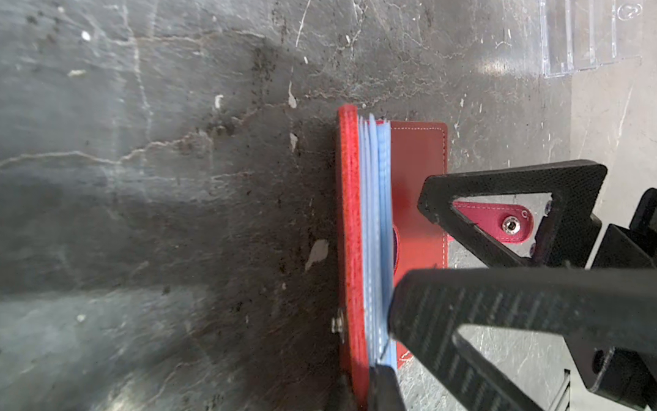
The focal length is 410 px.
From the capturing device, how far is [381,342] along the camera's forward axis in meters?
0.101

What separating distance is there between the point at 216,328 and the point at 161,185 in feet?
0.132

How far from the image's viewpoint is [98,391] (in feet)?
0.316

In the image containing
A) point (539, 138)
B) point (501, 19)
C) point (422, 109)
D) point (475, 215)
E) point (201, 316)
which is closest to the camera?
point (201, 316)

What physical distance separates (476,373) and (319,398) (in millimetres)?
78

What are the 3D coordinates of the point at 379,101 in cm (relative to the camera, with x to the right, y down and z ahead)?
(2.3, -4.3, 17.6)

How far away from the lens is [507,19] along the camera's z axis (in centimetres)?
32.5

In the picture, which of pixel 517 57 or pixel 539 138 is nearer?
pixel 517 57

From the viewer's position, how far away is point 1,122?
7.9 centimetres

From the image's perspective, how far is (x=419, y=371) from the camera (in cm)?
22.0

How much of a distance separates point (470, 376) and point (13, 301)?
92 millimetres

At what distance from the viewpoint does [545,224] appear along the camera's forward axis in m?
0.178

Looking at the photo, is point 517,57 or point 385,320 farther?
point 517,57

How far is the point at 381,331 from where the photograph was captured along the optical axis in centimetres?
10.1

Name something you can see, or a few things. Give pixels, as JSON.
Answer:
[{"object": "card holder", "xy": [414, 160]}]

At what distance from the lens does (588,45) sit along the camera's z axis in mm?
450

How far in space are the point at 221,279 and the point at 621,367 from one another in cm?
13.1

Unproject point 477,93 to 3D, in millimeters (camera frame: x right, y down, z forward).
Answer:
(105, -74, 273)
